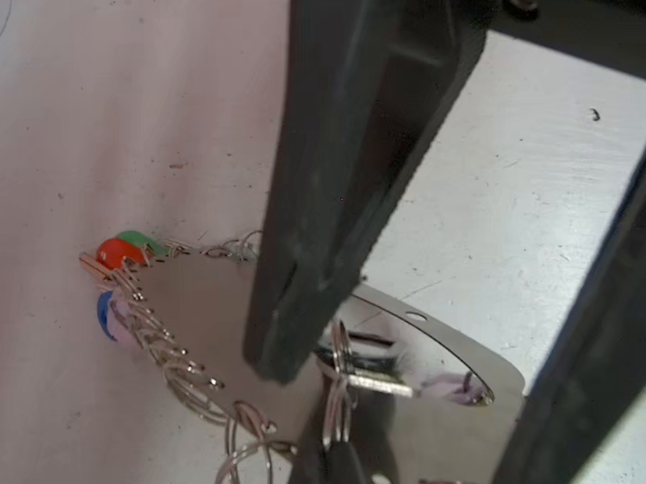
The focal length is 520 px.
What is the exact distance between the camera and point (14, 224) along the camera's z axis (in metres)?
0.272

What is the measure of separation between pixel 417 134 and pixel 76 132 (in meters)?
0.245

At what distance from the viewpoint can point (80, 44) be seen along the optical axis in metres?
0.295

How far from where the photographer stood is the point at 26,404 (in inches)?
9.88

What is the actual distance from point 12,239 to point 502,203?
9.82 inches

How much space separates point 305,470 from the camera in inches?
3.49

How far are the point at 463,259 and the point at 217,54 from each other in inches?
6.70

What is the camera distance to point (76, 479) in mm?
243

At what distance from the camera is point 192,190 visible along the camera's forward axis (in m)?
0.271

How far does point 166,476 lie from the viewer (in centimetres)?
24.1

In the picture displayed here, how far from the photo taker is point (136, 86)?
287 mm

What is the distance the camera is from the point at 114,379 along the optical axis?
25.2 cm

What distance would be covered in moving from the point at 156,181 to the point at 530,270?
0.192 m

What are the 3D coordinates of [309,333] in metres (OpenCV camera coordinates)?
(-0.002, 0.012, 0.080)

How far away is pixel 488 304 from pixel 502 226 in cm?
3.7

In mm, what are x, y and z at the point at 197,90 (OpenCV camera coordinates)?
(-69, -80, 285)

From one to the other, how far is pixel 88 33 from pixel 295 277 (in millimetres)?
291

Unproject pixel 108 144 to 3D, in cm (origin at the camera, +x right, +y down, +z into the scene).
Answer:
(-11.6, -5.0, 27.9)
